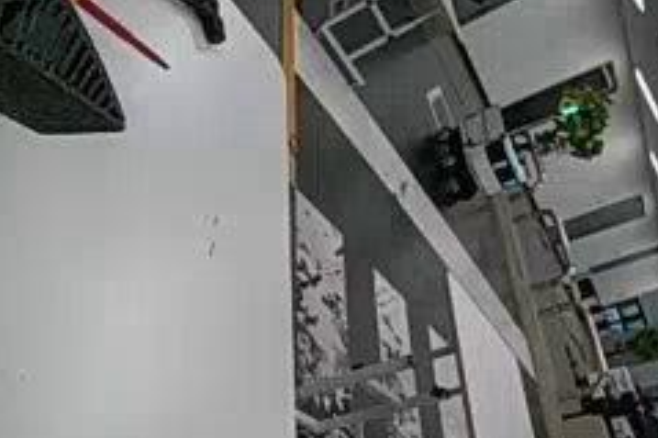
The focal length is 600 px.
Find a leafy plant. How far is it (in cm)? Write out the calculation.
Position in the image: (574, 139)
Opposite edges: (569, 153), (578, 85)
Apparent size = √((578 - 569)² + (153 - 85)²) = 69 px
True size ≈ 87.8 cm
Distance = focal length · true size / apparent size = 600 · 87.8 / 69 = 763.5 cm
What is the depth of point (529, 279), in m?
7.490
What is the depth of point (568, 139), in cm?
800.1
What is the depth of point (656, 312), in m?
11.737
